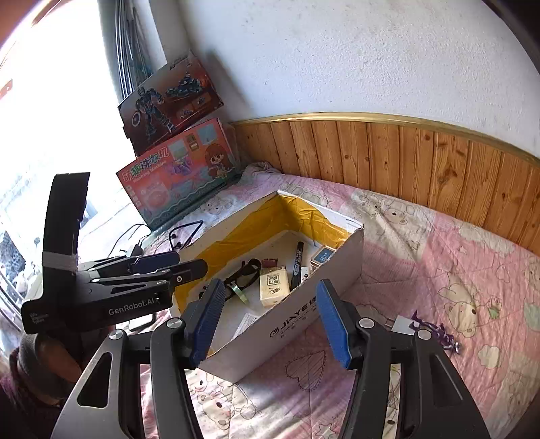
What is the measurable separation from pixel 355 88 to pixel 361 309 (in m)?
0.50

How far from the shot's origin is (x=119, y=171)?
0.60m

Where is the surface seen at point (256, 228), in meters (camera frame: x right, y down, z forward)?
(-0.029, -0.001, 0.459)

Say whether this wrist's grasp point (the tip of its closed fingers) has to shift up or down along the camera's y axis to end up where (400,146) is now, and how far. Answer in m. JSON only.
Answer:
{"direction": "up", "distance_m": 0.240}

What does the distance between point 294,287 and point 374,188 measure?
382mm

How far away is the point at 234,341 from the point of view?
0.20 m

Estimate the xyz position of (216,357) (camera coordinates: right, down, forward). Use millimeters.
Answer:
(-60, 144, 196)

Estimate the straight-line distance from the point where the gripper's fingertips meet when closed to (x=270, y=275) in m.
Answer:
0.26

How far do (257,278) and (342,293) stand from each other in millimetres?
175

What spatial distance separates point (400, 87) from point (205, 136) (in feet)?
2.39

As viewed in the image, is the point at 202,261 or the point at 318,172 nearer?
the point at 202,261

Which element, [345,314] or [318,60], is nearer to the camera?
[345,314]

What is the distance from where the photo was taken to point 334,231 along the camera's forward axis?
0.36m

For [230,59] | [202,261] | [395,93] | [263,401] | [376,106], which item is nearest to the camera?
[202,261]

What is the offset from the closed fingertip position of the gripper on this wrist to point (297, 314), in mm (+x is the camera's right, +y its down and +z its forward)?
(36, 79, 132)

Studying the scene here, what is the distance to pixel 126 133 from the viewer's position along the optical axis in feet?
2.29

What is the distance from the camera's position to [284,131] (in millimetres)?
664

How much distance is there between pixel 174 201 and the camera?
78.6 centimetres

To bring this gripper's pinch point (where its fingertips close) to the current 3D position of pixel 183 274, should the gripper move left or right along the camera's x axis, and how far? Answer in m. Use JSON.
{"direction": "left", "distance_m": 0.074}

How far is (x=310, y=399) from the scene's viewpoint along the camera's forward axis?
21.4 cm

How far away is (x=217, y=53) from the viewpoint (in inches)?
23.78

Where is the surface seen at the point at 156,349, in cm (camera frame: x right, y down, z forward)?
(-4.2, 4.5, 5.9)

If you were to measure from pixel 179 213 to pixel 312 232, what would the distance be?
1.962 feet

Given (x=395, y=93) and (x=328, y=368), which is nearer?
(x=328, y=368)

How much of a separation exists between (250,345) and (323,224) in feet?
0.81

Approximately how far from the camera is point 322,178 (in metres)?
0.68

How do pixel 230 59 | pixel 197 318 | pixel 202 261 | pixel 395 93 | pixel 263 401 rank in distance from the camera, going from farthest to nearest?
pixel 230 59
pixel 395 93
pixel 263 401
pixel 202 261
pixel 197 318
